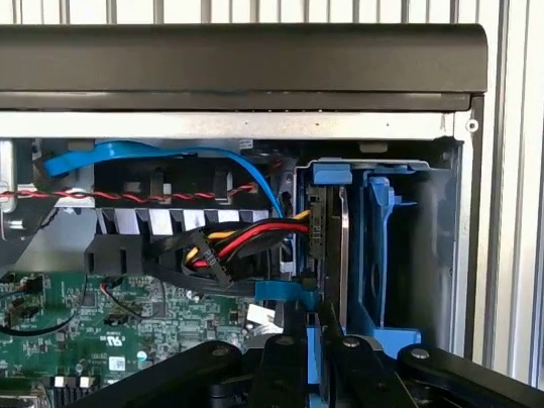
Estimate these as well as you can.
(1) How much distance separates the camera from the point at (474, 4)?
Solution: 31.9 cm.
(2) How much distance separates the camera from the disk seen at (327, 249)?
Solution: 18.1 cm.
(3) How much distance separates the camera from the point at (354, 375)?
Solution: 9.0 cm.
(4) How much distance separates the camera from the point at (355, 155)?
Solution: 17.5 cm.
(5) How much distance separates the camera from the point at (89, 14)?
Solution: 33.2 cm.
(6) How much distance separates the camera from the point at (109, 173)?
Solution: 23.4 cm.
